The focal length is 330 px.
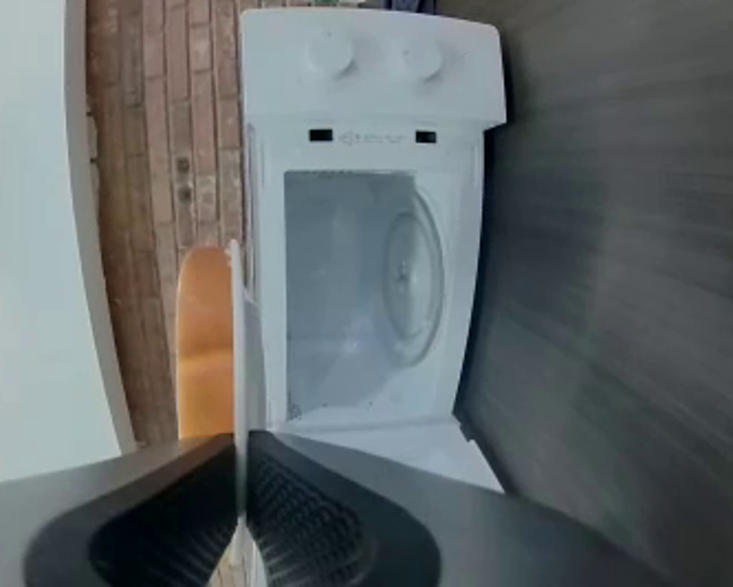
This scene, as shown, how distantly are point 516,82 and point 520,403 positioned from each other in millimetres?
301

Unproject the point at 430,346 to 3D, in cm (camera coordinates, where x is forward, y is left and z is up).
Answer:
(43.7, -8.1, -6.6)

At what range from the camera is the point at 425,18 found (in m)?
0.252

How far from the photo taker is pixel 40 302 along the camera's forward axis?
0.539m

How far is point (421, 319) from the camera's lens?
465mm

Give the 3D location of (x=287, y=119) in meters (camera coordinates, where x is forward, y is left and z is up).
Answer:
(0.264, 0.061, 0.152)

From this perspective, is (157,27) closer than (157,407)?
Yes

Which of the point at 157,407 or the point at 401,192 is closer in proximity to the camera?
the point at 401,192

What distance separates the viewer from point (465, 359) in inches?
17.23

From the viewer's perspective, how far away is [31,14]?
1.088ft

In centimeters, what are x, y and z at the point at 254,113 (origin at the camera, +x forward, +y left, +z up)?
(24.5, 8.6, 15.3)

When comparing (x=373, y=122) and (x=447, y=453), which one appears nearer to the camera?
(x=373, y=122)

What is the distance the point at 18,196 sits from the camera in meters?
0.452

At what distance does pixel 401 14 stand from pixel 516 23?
112 millimetres

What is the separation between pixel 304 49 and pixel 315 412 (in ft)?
1.270

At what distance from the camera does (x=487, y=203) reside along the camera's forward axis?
37.6 cm

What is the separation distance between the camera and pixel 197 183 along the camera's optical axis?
0.687 meters

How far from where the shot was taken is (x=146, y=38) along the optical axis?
54.0 centimetres

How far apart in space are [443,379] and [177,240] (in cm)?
66.5

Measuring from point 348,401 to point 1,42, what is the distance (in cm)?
104.0

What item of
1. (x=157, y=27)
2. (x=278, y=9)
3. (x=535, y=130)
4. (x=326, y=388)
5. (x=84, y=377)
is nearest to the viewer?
(x=278, y=9)

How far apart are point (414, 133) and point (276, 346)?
9.93 inches

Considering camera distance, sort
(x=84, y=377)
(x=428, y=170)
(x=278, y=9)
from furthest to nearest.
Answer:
(x=84, y=377), (x=428, y=170), (x=278, y=9)
